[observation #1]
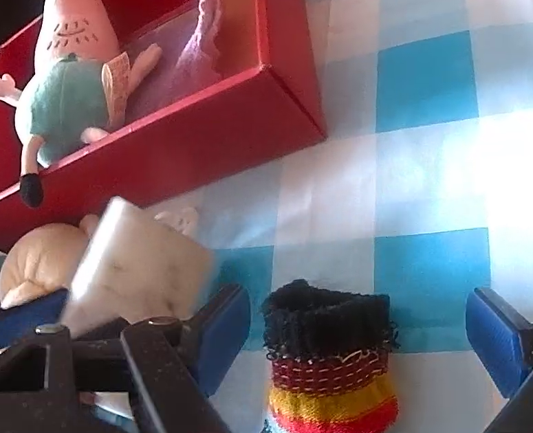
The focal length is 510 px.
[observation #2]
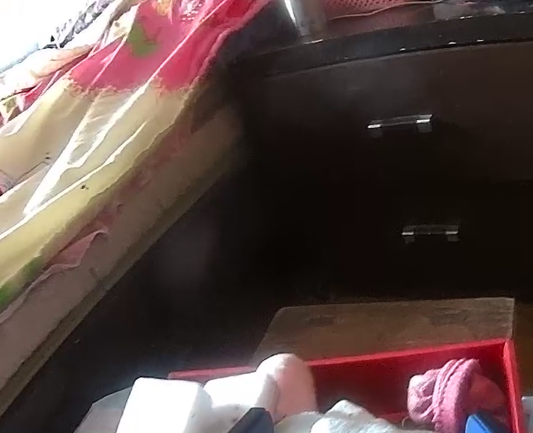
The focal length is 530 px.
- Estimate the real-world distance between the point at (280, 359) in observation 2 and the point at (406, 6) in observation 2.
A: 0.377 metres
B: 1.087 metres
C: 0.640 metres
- C: 0.640 metres
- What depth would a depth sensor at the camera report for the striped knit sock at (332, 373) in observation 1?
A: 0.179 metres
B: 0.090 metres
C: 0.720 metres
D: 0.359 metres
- A: 0.179 metres
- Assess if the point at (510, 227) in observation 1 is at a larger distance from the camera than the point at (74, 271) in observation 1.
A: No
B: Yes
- A: No
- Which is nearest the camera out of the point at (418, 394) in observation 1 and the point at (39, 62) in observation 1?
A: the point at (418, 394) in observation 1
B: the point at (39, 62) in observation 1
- A: the point at (418, 394) in observation 1
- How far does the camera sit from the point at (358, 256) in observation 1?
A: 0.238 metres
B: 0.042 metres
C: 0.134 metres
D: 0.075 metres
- A: 0.238 metres
